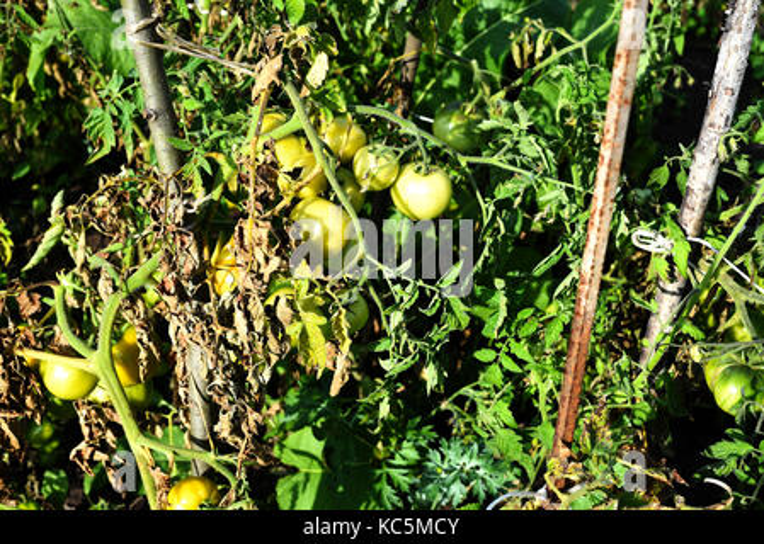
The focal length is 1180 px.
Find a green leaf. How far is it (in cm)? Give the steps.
Pixel: (305, 466)
Endpoints: (295, 509), (305, 427)
Size in pixels = sqrt((305 - 295)**2 + (509 - 427)**2) = 83 px
True size ~ 10.3 cm
Distance from the camera = focal length * true size / size in pixels = 1180 * 10.3 / 83 = 146.4 cm
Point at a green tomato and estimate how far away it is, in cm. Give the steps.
Pixel: (300, 162)
Endpoints: (285, 136), (315, 196)
Size in pixels = sqrt((315 - 285)**2 + (196 - 136)**2) = 67 px
True size ~ 6.4 cm
Distance from the camera = focal length * true size / size in pixels = 1180 * 6.4 / 67 = 112.7 cm
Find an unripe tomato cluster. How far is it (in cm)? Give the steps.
Pixel: (356, 184)
Endpoints: (213, 252), (472, 133)
Size in pixels = sqrt((472 - 213)**2 + (252 - 133)**2) = 285 px
True size ~ 27.9 cm
Distance from the camera = focal length * true size / size in pixels = 1180 * 27.9 / 285 = 115.5 cm
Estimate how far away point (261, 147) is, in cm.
104.3
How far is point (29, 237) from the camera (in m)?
1.79
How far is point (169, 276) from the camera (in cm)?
107.4
